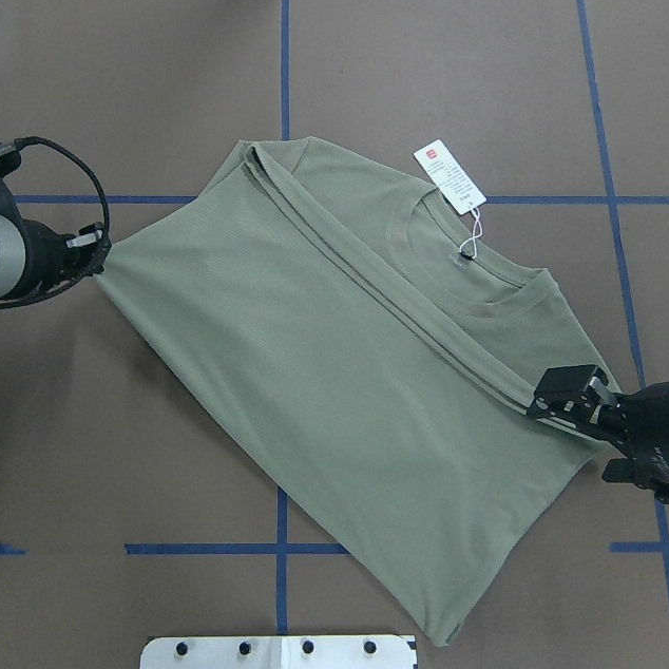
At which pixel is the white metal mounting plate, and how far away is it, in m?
(340, 651), 0.708 m
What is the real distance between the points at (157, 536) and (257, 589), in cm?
11.6
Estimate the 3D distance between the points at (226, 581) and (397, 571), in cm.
17.3
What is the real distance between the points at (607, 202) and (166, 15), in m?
0.620
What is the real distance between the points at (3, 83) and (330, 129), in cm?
42.5
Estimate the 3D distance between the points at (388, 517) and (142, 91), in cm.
60.1
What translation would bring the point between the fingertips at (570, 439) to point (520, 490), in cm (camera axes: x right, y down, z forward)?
-1.8, 7.1, 9.2
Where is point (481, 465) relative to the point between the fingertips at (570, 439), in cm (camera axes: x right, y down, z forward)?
-5.5, 4.9, 10.4
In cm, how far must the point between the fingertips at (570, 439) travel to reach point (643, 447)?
13.5
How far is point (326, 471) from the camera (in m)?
0.770
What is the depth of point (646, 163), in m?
0.928
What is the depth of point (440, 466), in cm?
76.1
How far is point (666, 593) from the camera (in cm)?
74.4
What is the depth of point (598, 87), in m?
0.965
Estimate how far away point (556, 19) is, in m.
0.997
